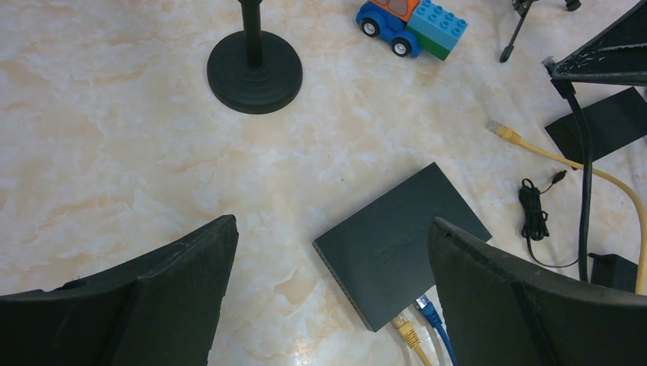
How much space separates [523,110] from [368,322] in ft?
1.131

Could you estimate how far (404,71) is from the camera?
42.7 centimetres

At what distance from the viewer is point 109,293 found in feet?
0.218

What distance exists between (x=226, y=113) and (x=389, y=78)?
20.7 centimetres

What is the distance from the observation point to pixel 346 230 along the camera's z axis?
31.8cm

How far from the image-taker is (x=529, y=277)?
3.19 inches

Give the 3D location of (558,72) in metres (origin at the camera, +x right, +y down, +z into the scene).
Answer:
(0.210, -0.101, 0.297)

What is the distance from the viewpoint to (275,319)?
30.7 cm

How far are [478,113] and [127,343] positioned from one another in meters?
0.441

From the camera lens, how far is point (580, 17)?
20.32 inches

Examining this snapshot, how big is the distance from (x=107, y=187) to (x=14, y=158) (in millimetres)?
93

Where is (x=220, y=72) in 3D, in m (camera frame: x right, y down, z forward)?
(-0.121, -0.124, 0.366)

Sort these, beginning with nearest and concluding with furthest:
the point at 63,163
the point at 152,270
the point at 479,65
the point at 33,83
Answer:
the point at 152,270, the point at 63,163, the point at 33,83, the point at 479,65

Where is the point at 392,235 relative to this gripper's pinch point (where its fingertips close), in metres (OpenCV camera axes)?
(0.062, 0.033, 0.175)

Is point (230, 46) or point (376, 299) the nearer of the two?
point (376, 299)

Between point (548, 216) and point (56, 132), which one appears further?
point (548, 216)

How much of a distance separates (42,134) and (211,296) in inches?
13.32

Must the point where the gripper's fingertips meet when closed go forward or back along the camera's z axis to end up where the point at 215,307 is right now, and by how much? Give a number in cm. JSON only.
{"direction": "back", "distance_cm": 2.6}

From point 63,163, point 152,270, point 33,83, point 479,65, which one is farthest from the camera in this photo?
point 479,65

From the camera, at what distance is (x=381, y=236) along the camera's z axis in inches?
12.66

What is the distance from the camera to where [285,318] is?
0.308 meters

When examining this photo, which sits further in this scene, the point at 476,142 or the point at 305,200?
the point at 476,142

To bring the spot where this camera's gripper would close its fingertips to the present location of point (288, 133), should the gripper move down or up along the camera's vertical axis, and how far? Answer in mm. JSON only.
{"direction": "up", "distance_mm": 75}

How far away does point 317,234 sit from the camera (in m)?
0.339

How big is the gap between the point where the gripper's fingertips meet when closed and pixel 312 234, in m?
0.193

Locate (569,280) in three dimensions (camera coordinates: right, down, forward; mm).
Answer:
(61, 25, 83)

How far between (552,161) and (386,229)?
10.08 inches
